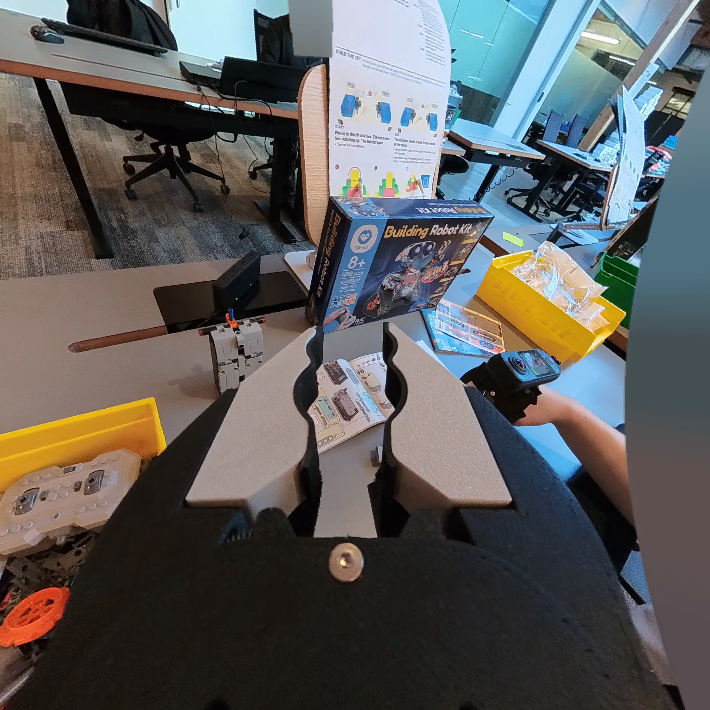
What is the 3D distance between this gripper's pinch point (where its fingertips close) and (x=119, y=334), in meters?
0.449

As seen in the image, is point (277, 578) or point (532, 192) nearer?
point (277, 578)

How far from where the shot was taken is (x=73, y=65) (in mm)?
1019

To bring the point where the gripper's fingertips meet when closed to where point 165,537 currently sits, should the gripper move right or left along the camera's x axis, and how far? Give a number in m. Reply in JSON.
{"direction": "left", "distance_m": 0.036}

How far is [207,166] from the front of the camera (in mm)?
2501

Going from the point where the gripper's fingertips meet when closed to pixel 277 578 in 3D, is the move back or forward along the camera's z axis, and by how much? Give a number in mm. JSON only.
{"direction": "back", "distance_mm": 105}

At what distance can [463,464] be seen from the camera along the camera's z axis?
0.070m

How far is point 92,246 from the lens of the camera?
5.029ft

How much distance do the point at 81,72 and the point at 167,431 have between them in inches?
54.95

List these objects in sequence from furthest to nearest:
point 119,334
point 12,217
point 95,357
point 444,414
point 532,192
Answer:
point 532,192 > point 12,217 > point 119,334 > point 95,357 > point 444,414

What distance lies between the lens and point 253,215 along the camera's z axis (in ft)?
7.129

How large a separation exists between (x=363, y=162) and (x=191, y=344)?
39.8 centimetres

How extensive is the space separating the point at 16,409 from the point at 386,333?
458 millimetres

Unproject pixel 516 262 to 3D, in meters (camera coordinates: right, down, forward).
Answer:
(0.446, -0.255, 0.823)

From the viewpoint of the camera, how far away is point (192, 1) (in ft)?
9.585

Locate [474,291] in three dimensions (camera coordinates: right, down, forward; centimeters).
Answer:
(32.4, -17.0, 80.5)

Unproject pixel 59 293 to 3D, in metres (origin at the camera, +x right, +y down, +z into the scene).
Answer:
(-0.454, -0.095, 0.458)

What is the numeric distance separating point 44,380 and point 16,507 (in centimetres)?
19.4

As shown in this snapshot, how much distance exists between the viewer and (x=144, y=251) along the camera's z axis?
1.610m

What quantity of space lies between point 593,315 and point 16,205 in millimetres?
2621

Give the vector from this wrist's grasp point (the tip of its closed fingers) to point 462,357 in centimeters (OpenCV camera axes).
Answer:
(22.1, 2.0, 45.6)

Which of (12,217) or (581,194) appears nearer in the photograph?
(12,217)

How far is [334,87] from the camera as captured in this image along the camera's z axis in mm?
397

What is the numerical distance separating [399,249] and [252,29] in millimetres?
4621

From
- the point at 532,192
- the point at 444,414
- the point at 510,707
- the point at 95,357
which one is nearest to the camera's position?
the point at 510,707

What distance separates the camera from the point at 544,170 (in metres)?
4.042
